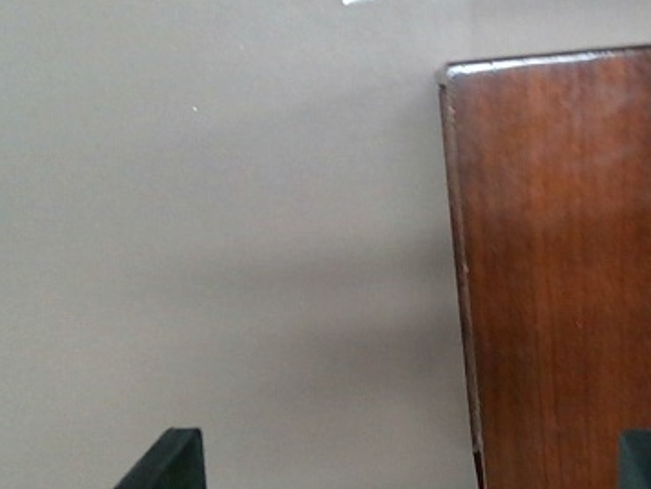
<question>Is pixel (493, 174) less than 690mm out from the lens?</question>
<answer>yes</answer>
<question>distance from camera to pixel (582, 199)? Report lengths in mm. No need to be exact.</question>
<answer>about 373mm</answer>
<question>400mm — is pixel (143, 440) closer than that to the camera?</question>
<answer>no</answer>
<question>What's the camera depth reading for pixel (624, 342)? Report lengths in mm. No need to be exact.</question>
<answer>about 388mm</answer>
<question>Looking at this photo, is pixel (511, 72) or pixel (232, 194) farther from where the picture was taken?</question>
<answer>pixel (232, 194)</answer>
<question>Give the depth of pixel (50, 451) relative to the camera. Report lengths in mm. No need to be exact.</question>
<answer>about 683mm</answer>
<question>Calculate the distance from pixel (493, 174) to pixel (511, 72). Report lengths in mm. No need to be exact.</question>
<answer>about 56mm</answer>
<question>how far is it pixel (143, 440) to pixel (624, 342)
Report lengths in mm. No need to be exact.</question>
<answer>about 450mm</answer>
